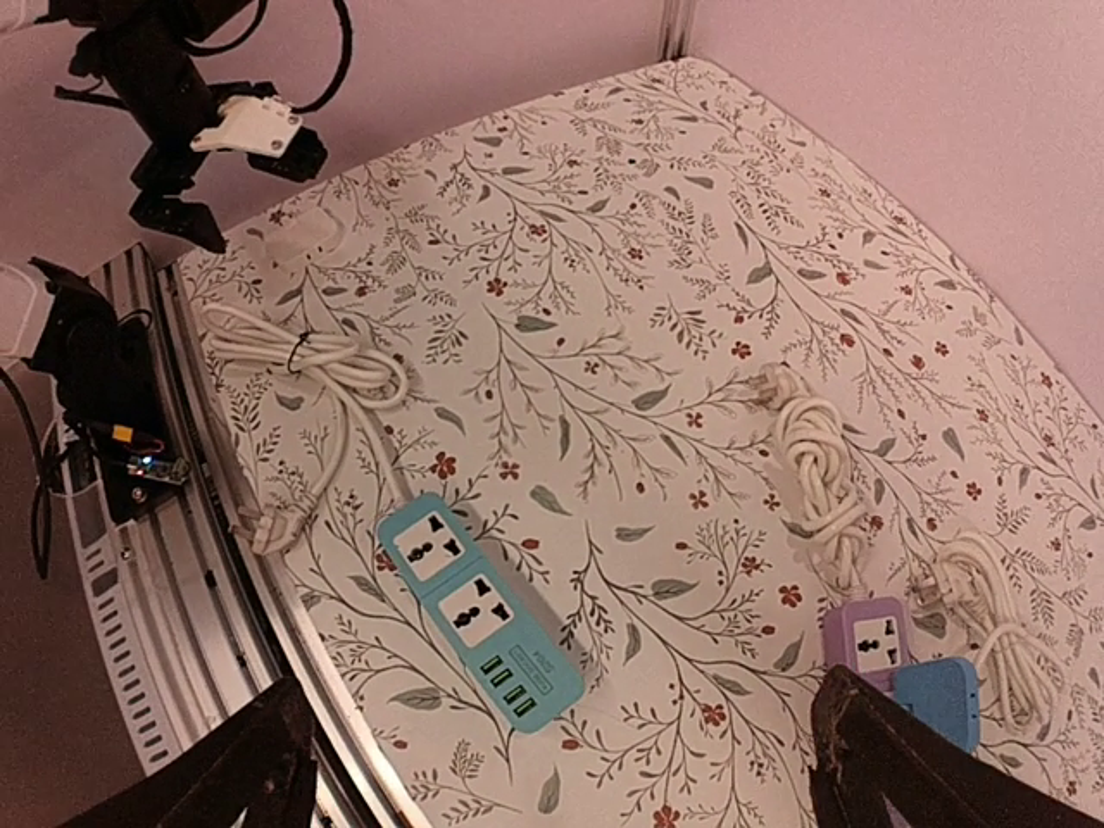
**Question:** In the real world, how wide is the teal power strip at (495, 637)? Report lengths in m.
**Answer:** A gripper closing on the teal power strip at (495, 637) needs an opening of about 0.05m.

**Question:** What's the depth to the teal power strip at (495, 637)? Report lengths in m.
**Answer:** The distance from the camera to the teal power strip at (495, 637) is 0.32m.

